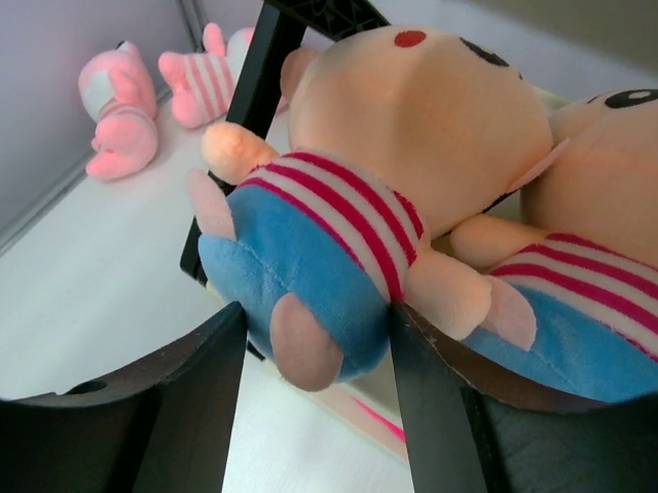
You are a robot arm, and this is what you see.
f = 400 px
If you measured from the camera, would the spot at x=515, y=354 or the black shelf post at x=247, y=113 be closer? spot at x=515, y=354
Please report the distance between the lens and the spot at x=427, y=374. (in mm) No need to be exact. 94
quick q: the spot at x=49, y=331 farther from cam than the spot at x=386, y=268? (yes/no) yes
